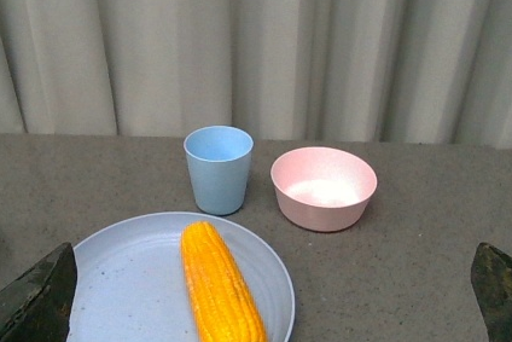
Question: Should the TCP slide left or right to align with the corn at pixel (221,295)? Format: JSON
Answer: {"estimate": "left"}

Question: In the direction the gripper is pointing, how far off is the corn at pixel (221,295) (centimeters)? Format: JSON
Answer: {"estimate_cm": 20.3}

